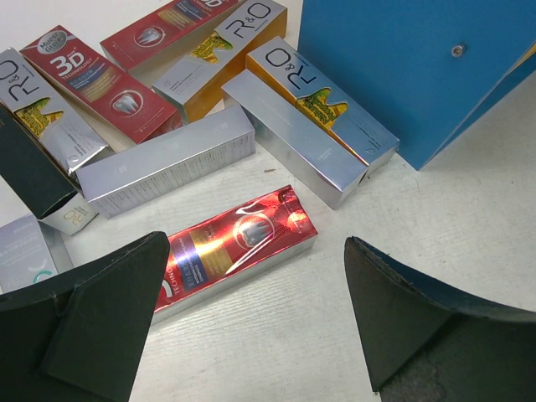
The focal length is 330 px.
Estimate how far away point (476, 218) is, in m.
0.332
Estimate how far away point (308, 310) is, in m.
0.296
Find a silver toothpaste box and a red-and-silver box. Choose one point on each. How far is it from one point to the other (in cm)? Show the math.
Silver toothpaste box: at (138, 175), depth ≈ 30.0 cm
Red-and-silver box: at (219, 253), depth ≈ 27.5 cm
Offset in the image plane ≈ 10.2 cm
Depth offset = 30.0 - 27.5 = 2.5 cm
Straight-line distance = √(offset in the image plane² + depth offset²) = √(10.2² + 2.5²) = 10.5 cm
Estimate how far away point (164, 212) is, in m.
0.332
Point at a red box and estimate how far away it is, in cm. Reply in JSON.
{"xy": [68, 62], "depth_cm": 36.0}
